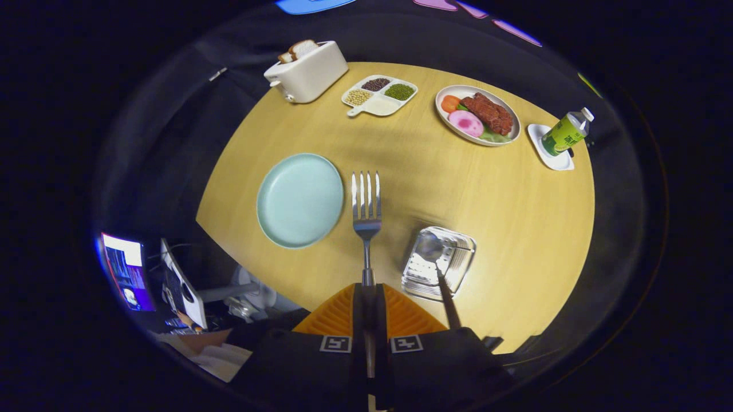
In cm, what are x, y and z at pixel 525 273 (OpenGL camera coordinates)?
(29.4, -13.2, -24.9)

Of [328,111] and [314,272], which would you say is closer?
[314,272]

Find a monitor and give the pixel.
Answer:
(127,271)

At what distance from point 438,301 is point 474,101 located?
1.565 ft

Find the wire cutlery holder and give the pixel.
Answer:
[444, 261]

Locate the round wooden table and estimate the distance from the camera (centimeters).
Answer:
(515, 229), 27.0 centimeters

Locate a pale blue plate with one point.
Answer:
(299, 199)

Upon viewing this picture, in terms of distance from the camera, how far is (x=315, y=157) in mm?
345

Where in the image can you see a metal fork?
(366, 206)

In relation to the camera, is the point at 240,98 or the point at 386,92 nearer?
the point at 386,92

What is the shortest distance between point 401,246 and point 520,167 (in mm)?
308

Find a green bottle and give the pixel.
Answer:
[565, 133]

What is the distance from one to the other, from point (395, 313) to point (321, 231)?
10.34 inches

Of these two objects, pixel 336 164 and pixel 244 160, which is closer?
pixel 336 164

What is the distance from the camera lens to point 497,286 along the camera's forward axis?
0.260 meters

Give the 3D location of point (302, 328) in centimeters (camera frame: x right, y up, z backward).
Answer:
(-3.6, -6.8, -7.5)

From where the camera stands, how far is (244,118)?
2.252ft

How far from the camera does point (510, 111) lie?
283 millimetres

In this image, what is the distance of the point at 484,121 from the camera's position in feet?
0.963

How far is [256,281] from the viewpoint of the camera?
117.2 cm

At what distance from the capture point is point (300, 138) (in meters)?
0.394

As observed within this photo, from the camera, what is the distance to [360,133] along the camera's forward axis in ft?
1.206

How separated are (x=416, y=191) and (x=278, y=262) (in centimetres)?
32.2
